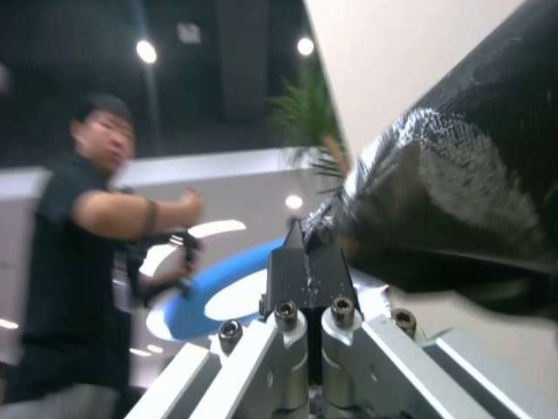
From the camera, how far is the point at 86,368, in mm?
915 mm.
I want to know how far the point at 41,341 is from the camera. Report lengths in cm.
86.7 cm.
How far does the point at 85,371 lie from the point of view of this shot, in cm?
91.2 cm.
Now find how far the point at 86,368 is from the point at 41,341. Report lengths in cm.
14.0 cm.
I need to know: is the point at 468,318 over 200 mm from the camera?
Yes.
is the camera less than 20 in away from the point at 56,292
No.
